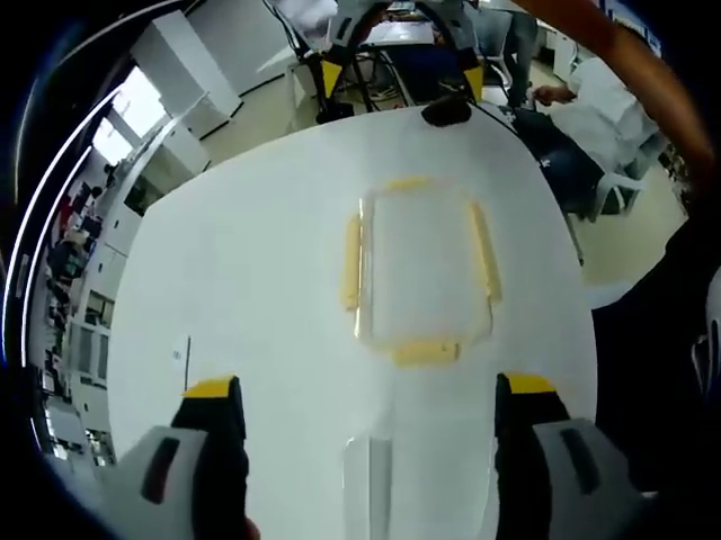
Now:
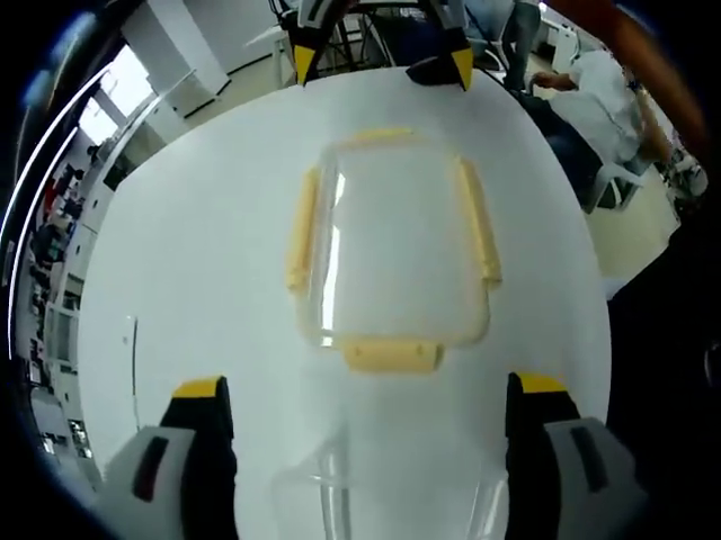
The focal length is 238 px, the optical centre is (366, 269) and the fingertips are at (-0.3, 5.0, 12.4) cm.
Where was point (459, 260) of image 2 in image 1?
[469, 282]
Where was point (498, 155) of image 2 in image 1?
[503, 190]
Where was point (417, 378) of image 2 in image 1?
[442, 368]
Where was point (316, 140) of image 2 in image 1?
[353, 185]
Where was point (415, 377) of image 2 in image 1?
[440, 367]
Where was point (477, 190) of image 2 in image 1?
[483, 229]
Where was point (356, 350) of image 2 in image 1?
[399, 351]
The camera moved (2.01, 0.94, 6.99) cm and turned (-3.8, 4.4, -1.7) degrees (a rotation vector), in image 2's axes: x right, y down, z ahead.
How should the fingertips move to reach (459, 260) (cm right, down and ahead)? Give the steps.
Same point in image 1: (469, 282)
Lens distortion: too large to triangulate
Depth by eye: about 17.4 cm
Right of the camera: about 7.2 cm
Down from the camera: about -0.7 cm
From the fingertips = (right, down, depth) - fingertips = (7.2, -0.7, 17.4) - (-0.3, 5.0, 12.4) = (7.5, -5.7, 5.0) cm
Between the fingers? no
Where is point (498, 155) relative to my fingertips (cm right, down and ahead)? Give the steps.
Same point in image 1: (503, 190)
Lens distortion: too large to triangulate
Depth by eye: about 20.4 cm
Right of the camera: about 14.1 cm
Down from the camera: about -12.1 cm
From the fingertips = (right, down, depth) - fingertips = (14.1, -12.1, 20.4) - (-0.3, 5.0, 12.4) = (14.4, -17.1, 8.0) cm
Between the fingers? no
